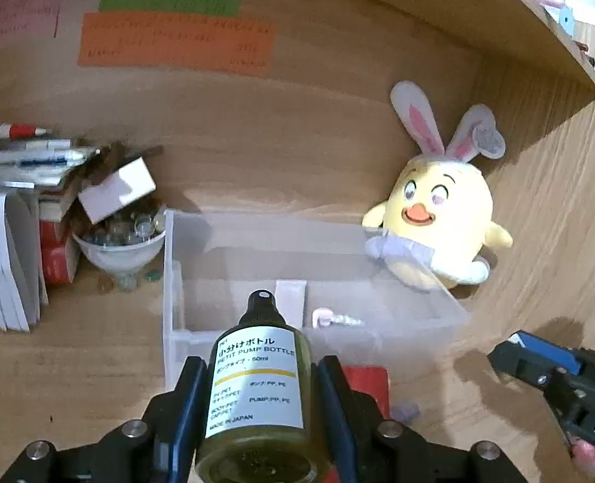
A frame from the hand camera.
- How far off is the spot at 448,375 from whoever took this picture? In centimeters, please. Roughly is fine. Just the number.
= 31
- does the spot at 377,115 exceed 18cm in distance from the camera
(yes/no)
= Yes.
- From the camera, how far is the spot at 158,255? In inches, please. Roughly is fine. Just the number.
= 14
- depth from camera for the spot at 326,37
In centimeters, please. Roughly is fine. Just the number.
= 35
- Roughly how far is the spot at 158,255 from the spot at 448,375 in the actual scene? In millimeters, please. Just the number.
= 344
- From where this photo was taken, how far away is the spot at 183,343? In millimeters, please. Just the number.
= 179
